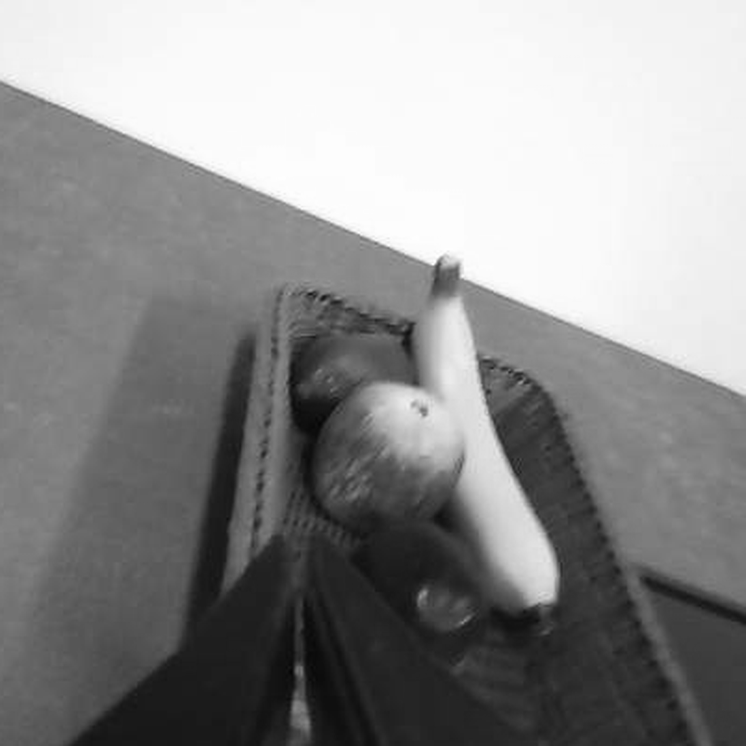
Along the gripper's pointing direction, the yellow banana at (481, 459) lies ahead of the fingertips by twenty-nine centimetres.
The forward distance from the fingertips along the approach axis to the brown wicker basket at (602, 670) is nineteen centimetres.
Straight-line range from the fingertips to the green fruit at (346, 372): thirty-two centimetres.
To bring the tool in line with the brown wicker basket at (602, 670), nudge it right.
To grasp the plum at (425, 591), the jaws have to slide right.
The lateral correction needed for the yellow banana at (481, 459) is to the right.
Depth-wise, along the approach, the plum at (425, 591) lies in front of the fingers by sixteen centimetres.
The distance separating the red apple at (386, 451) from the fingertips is twenty-six centimetres.
